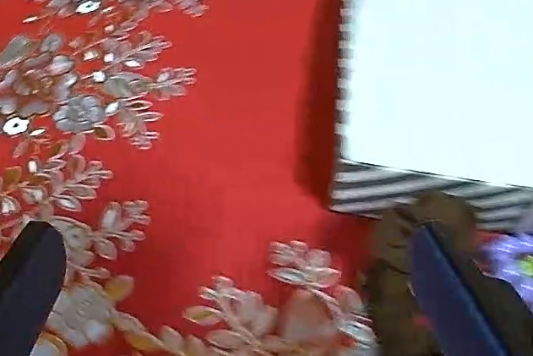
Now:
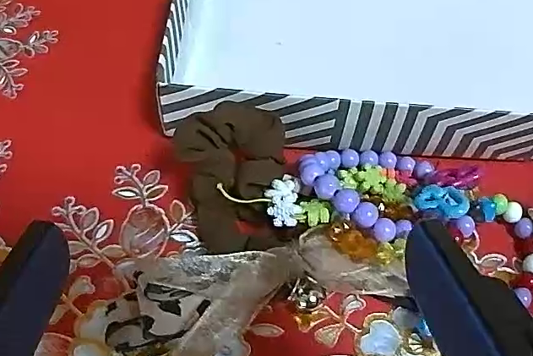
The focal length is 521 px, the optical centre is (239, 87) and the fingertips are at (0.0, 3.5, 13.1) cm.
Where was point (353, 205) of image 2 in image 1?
out of view
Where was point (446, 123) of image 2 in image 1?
out of view
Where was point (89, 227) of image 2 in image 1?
[248, 316]
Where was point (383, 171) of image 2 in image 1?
out of view
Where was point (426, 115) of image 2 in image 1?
out of view
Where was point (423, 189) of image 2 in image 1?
out of view
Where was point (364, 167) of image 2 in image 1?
out of view
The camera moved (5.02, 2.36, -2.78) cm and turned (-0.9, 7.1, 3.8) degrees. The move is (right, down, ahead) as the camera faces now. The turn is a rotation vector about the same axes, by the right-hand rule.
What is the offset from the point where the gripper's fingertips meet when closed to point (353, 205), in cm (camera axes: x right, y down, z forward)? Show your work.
Match in image 1: out of view, so can't triangulate
Estimated depth ≈ 18.3 cm
Right of the camera ≈ 4.2 cm
Down from the camera ≈ 4.3 cm
Offset = (right, down, depth) − fingertips = (4.2, 4.3, 18.3) − (0.0, 3.5, 13.1) = (4.2, 0.8, 5.2) cm
If I closed now, would that point be between the fingertips? no
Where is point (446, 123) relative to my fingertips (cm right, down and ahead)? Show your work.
Match in image 1: out of view, so can't triangulate
Estimated depth ≈ 21.4 cm
Right of the camera ≈ 9.0 cm
Down from the camera ≈ 1.6 cm
Offset = (right, down, depth) − fingertips = (9.0, 1.6, 21.4) − (0.0, 3.5, 13.1) = (9.0, -1.9, 8.3) cm
If I closed now, would that point be between the fingertips? no
